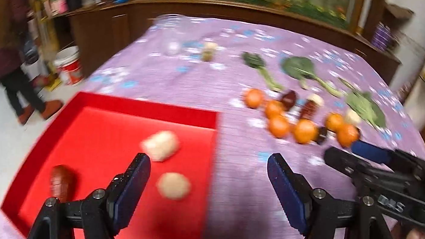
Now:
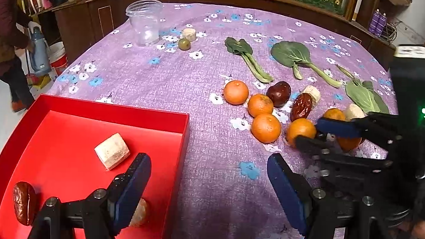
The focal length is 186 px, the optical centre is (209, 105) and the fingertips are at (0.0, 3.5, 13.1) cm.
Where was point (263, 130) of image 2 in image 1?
[276, 128]
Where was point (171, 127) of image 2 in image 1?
[204, 123]
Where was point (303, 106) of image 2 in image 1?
[308, 110]
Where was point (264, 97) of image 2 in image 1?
[278, 102]
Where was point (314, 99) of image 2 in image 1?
[318, 106]
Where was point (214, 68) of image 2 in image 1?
[233, 78]
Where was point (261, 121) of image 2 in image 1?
[275, 120]
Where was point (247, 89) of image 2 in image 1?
[262, 96]
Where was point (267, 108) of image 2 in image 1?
[279, 111]
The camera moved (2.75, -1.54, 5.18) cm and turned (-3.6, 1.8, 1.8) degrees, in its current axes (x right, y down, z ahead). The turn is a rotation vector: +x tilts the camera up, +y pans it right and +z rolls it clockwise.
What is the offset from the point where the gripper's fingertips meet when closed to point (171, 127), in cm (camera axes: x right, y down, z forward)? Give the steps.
Match in image 1: (204, 123)
Lens distortion: small
Without the rotation = (204, 123) rotated by (3.6, -1.8, -1.8) degrees = (199, 112)
Parallax in x = 199 - 171 = 28 px
Pixels from centre = 199 - 209 = -10 px
Depth = (focal length · move right - pixels from centre · move ahead) / parallax = (186 · 2.75 - (-10) · 5.18) / 28 = (511.5 - (-51.8)) / 28 = 563.3 / 28 = 20.1 cm
Right of the camera = (x - centre x) · depth / focal length = (171 - 209) · 20.1 / 186 = -4.1 cm
Down from the camera = (y - centre y) · depth / focal length = (127 - 105) · 20.1 / 186 = 2.4 cm
Offset = (right, down, depth) - fingertips = (-4.1, 2.4, 20.1) - (0.0, 3.5, 13.1) = (-4.1, -1.1, 7.0) cm
Between the fingers? no
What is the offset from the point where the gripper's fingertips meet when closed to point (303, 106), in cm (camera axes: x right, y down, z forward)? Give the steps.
Match in image 1: (308, 110)
Lens distortion: large, but it mostly cancels out here
Without the rotation = (308, 110) rotated by (3.6, -1.8, -1.8) degrees = (301, 95)
Parallax in y = 95 - 106 = -11 px
Pixels from centre = 95 - 105 = -10 px
Depth = (focal length · move down - pixels from centre · move ahead) / parallax = (186 · (-1.54) - (-10) · 5.18) / (-11) = (-286.44 - (-51.8)) / (-11) = -234.64 / (-11) = 21.3 cm
Right of the camera ≈ 11.9 cm
Down from the camera ≈ 0.1 cm
Offset = (right, down, depth) - fingertips = (11.9, 0.1, 21.3) - (0.0, 3.5, 13.1) = (11.9, -3.4, 8.2) cm
Between the fingers? no
